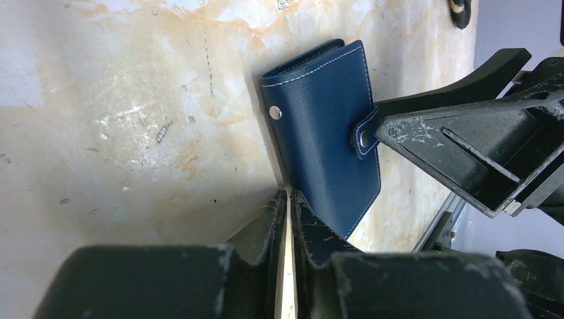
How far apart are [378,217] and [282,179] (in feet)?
0.459

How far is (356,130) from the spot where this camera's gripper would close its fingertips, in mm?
54

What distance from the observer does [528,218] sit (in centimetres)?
57.0

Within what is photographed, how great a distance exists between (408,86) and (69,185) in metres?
0.268

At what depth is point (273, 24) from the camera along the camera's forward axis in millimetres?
134

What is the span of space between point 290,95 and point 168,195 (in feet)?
0.210

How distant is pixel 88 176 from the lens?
0.087 meters

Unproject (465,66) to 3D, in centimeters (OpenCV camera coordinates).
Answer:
(26.7, -13.9, 42.5)

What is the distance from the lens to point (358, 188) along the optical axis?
0.180m

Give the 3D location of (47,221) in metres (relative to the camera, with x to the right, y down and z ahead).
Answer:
(-0.068, 0.018, 0.081)

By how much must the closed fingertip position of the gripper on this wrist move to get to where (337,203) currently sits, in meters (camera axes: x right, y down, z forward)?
(0.029, 0.006, 0.016)

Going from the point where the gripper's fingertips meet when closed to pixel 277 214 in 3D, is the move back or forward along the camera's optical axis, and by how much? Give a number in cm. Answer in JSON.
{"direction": "back", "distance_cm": 4.1}

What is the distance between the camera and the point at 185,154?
11.0 cm

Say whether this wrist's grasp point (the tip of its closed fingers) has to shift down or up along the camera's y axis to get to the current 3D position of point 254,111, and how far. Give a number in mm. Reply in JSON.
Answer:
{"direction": "up", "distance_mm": 41}

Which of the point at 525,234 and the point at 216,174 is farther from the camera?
the point at 525,234

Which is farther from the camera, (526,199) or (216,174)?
(526,199)

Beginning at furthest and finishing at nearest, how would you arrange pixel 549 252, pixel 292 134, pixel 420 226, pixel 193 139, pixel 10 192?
pixel 549 252, pixel 420 226, pixel 292 134, pixel 193 139, pixel 10 192

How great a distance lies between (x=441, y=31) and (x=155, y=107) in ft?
1.107

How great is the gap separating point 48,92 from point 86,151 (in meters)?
0.019

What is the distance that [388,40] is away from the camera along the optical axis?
0.224 meters

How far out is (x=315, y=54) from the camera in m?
0.152

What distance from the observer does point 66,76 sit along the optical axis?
0.080 metres

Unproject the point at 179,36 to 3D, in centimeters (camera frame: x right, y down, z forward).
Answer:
(-3.8, -4.4, 10.2)

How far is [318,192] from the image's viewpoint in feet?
0.494

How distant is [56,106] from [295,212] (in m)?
0.084

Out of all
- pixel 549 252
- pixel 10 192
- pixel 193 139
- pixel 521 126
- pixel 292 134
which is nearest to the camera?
pixel 10 192
